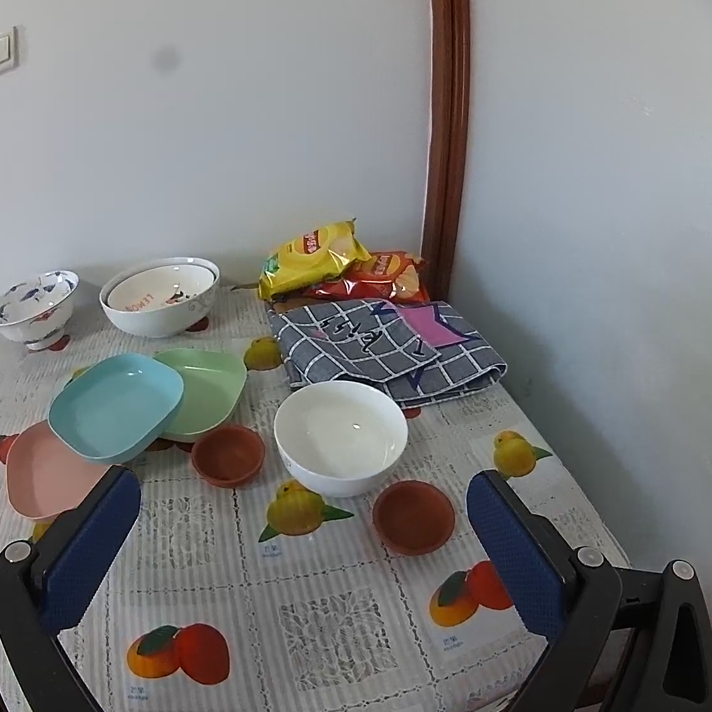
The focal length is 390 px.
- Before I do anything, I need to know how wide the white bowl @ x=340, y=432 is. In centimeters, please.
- 12 cm.
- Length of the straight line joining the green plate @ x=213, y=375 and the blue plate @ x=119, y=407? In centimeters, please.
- 13 cm.
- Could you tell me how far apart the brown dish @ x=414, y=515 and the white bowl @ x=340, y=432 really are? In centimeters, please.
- 11 cm.
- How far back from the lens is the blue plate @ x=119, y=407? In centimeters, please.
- 40 cm.
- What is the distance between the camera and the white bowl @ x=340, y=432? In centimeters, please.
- 39 cm.
